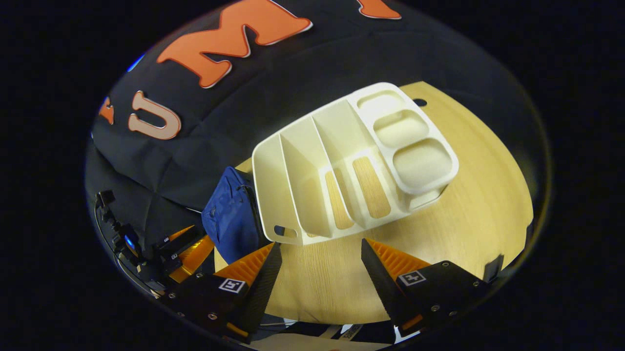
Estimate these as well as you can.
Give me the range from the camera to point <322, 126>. Approx. 29.4cm.
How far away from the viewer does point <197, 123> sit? Approx. 41.0cm.
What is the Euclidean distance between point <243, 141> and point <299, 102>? Approx. 28.7cm.
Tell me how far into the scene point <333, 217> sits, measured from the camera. Approx. 37.6cm.
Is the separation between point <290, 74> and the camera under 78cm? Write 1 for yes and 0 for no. 1
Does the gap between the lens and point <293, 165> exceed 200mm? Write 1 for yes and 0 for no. 1
